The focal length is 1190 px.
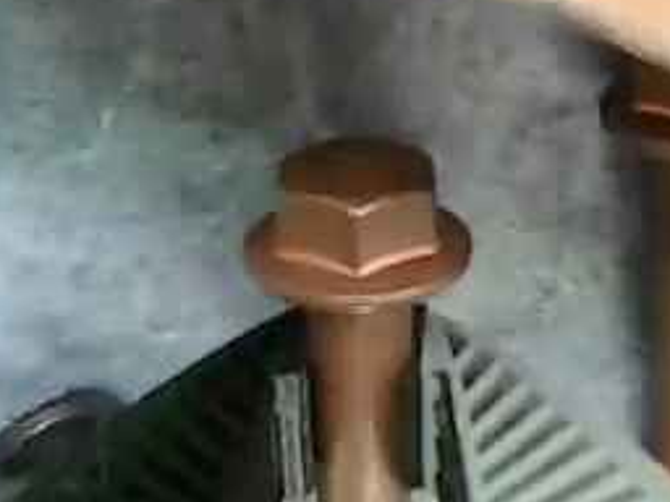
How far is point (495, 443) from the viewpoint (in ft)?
0.336

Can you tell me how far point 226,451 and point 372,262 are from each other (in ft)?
0.069

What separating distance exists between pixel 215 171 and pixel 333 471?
3.2 cm

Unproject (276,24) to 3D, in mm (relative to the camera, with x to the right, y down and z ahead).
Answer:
(-6, -22, 111)

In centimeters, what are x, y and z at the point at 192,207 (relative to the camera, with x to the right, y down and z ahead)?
(-1.4, -0.4, 12.0)

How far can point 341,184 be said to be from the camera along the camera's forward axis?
0.344 ft

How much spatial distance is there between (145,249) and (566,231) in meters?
0.043

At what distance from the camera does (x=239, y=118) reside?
0.116 meters

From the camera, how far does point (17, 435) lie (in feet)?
0.426

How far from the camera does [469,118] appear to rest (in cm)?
11.6

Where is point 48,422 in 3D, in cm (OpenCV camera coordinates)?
(-3.0, 1.8, 12.9)

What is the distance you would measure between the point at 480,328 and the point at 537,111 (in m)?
0.025

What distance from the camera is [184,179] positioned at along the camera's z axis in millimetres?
119

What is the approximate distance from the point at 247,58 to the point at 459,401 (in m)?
0.038

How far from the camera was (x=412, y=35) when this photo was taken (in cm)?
11.2

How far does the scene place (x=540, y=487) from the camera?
97 mm

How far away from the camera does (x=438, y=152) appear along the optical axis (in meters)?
0.117
